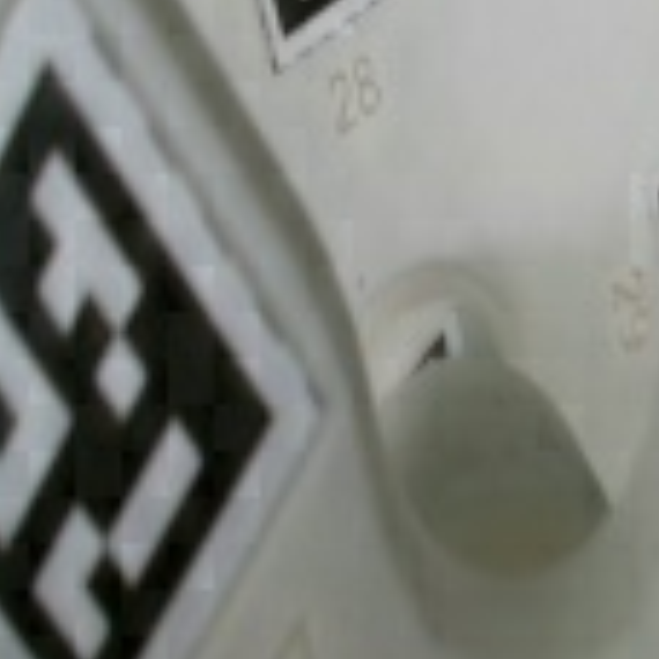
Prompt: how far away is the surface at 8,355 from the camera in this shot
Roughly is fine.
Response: ~0.06 m

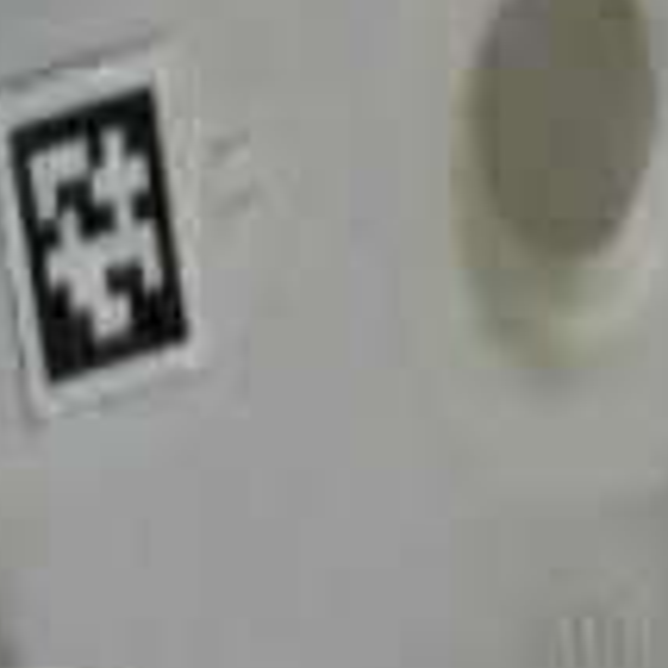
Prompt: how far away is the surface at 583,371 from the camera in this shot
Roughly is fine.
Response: ~0.11 m

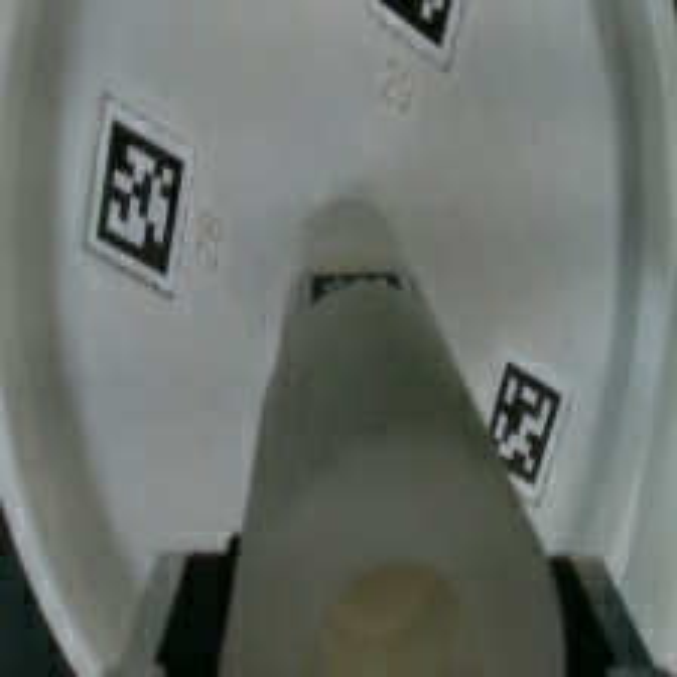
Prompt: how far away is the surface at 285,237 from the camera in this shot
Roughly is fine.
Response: ~0.14 m

